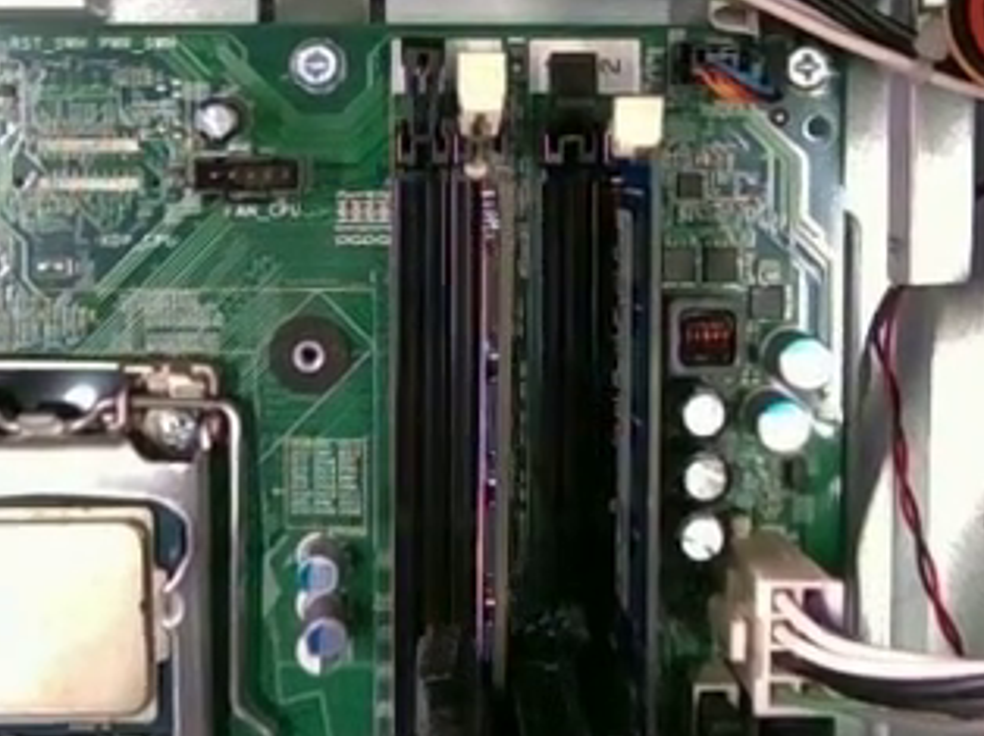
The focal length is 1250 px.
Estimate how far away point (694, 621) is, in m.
0.18
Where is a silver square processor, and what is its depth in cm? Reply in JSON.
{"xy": [48, 637], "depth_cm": 18.4}
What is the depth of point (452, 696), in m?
0.14
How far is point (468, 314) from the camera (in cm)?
18.0
